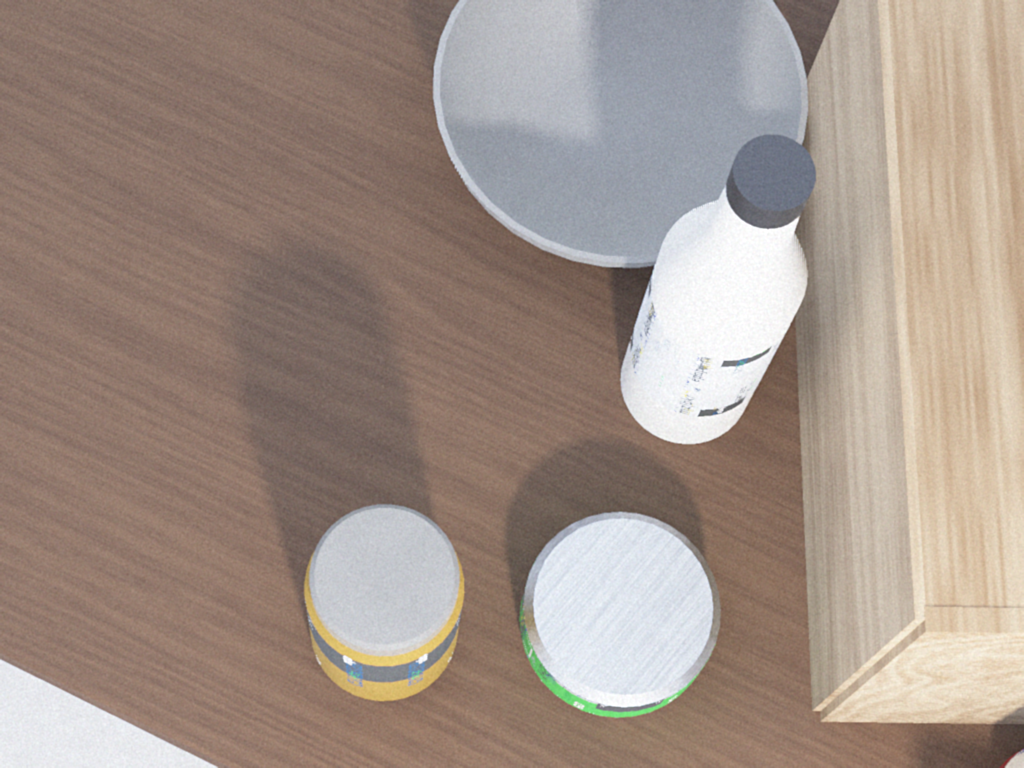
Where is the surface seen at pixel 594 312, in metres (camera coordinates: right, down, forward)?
(0.038, -0.033, 0.972)

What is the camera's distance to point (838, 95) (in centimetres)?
89.2

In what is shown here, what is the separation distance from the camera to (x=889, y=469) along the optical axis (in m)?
0.785

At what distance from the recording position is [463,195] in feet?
3.240

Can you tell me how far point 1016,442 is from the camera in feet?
2.511

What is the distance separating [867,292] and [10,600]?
39.2 centimetres

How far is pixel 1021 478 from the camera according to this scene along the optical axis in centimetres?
76.1

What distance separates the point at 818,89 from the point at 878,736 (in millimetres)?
288

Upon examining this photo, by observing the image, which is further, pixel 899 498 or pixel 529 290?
pixel 529 290

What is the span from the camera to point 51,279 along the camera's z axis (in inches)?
37.86

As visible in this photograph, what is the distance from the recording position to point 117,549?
923 mm

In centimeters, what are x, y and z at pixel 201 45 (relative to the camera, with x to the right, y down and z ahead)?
(-14.9, -16.3, 100.5)

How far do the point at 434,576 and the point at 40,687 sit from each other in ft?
2.774

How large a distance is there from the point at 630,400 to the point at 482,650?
0.132m

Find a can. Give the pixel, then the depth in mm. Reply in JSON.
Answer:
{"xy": [619, 614], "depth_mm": 891}

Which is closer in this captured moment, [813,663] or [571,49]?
[813,663]

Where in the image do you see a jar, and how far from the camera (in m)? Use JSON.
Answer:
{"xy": [384, 602], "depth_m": 0.817}

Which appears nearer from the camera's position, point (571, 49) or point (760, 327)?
point (760, 327)

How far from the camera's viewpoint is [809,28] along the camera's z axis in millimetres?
1028
